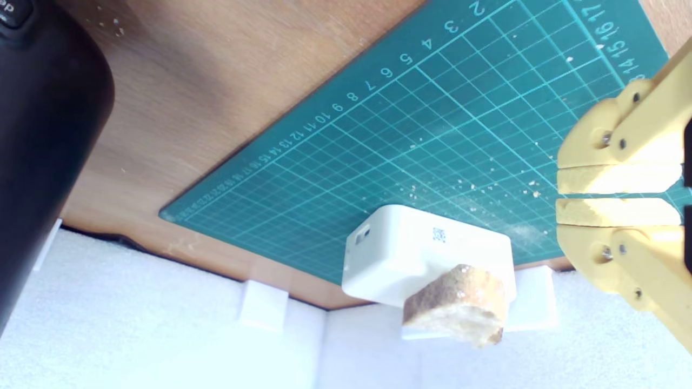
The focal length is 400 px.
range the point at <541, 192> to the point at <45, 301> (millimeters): 519
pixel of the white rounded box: <427, 259>
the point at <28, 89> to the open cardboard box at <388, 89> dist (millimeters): not in the image
